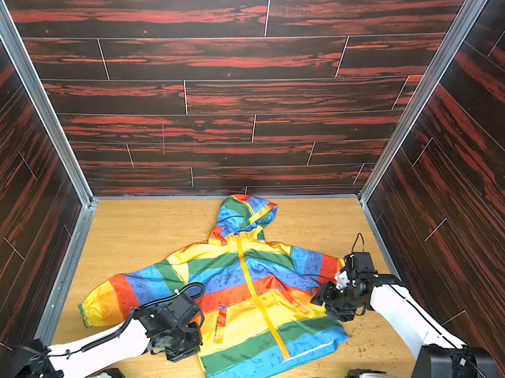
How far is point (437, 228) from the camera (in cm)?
85.3
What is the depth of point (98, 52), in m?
0.81
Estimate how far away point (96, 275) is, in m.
1.00
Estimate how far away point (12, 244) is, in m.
0.81
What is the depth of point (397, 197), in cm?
103.8
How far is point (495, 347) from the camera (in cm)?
68.7
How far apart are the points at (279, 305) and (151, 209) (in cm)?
62.6
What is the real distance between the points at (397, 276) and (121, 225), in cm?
105.8
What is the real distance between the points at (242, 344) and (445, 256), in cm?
63.1
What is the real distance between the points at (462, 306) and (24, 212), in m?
1.26
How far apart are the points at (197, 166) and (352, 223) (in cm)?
64.7
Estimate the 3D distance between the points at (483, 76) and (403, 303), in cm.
62.4
